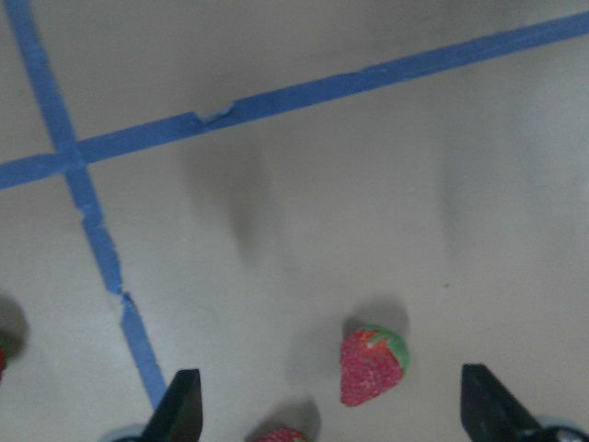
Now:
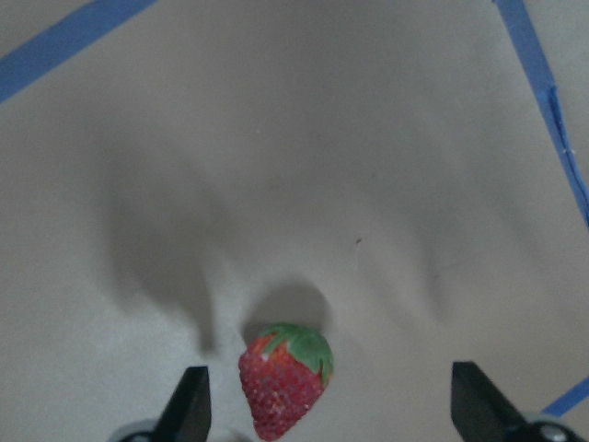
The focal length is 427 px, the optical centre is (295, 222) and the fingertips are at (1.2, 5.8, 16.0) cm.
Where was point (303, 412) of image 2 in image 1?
[382, 392]
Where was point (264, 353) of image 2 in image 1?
[369, 342]
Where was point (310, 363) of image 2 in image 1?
[400, 359]
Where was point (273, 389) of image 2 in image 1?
[370, 369]
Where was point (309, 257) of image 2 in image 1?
[409, 285]
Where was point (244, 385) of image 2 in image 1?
[344, 360]
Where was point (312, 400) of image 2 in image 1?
[390, 385]
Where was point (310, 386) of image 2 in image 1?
[395, 375]
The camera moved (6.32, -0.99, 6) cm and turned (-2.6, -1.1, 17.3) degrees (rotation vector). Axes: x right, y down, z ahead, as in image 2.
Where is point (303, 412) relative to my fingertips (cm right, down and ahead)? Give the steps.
Same point in image 1: (382, 392)
Lens distortion: small
With the camera's turn undone = (382, 392) rotated by (2.6, 1.1, -17.3) degrees = (432, 337)
Shift in x = 432 - 303 = 129 px
Pixels from centre = 432 - 295 = 137 px
Depth = (focal length · move right - pixels from centre · move ahead) / shift = (427 · 6.32 - 137 · 6) / 129 = (2698.64 - 822) / 129 = 1876.64 / 129 = 14.5 cm
Right of the camera = (x - centre x) · depth / focal length = (303 - 295) · 14.5 / 427 = 0.3 cm
Down from the camera = (y - centre y) · depth / focal length = (412 - 222) · 14.5 / 427 = 6.5 cm
From the fingertips = (right, down, depth) - fingertips = (0.3, 6.5, 14.5) - (1.2, 5.8, 16.0) = (-0.9, 0.7, -1.5) cm
If I closed now, would that point be between the fingertips? yes
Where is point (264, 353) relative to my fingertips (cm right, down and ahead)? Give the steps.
Same point in image 1: (369, 342)
Lens distortion: small
With the camera's turn undone = (369, 342) rotated by (2.6, 1.1, -17.3) degrees = (406, 294)
Shift in x = 406 - 264 = 142 px
Pixels from centre = 406 - 295 = 111 px
Depth = (focal length · move right - pixels from centre · move ahead) / shift = (427 · 6.32 - 111 · 6) / 142 = (2698.64 - 666) / 142 = 2032.64 / 142 = 14.3 cm
Right of the camera = (x - centre x) · depth / focal length = (264 - 295) · 14.3 / 427 = -1.0 cm
Down from the camera = (y - centre y) · depth / focal length = (353 - 222) · 14.3 / 427 = 4.4 cm
From the fingertips = (right, down, depth) - fingertips = (-1.0, 4.4, 14.3) - (1.2, 5.8, 16.0) = (-2.2, -1.4, -1.7) cm
If I closed now, would that point be between the fingertips? maybe
